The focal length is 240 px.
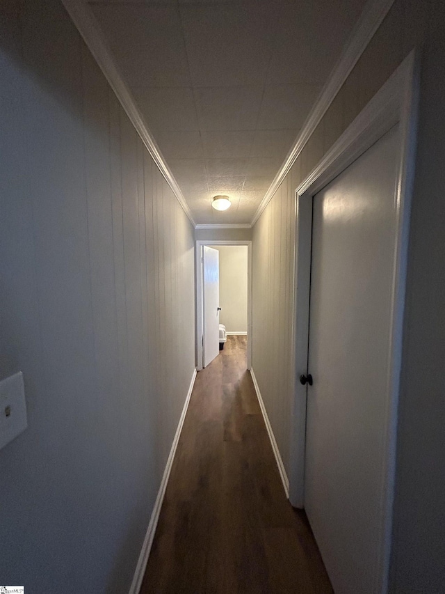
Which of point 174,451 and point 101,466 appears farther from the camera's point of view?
point 174,451

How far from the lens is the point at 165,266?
184 centimetres

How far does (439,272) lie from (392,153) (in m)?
0.43

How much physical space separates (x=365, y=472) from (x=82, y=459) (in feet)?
3.14

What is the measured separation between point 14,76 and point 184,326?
242 centimetres

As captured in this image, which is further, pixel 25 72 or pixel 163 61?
pixel 163 61

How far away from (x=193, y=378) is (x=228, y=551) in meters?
2.22

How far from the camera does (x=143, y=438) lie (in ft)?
4.29

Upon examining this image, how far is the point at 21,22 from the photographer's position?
0.51 meters

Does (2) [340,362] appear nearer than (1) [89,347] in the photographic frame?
No

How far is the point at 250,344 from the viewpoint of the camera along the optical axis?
3.79 meters

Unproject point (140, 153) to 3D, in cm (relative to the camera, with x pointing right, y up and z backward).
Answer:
(-43, 76, -128)

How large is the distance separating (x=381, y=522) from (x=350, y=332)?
23.2 inches

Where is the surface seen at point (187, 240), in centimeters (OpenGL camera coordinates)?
(-43, 69, -297)

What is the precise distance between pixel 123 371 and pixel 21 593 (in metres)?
0.61

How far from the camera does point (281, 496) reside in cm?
166

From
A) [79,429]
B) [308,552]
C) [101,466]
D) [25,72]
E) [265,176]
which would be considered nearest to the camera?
[25,72]

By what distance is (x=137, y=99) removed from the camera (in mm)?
1059

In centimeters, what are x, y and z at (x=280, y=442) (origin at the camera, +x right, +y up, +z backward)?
(45, -113, -189)

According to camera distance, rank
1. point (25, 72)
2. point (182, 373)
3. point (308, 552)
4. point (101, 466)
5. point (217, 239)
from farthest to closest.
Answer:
1. point (217, 239)
2. point (182, 373)
3. point (308, 552)
4. point (101, 466)
5. point (25, 72)

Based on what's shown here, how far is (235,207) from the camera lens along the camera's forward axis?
2797 millimetres

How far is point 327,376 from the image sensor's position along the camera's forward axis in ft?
4.03

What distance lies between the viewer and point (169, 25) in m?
0.75
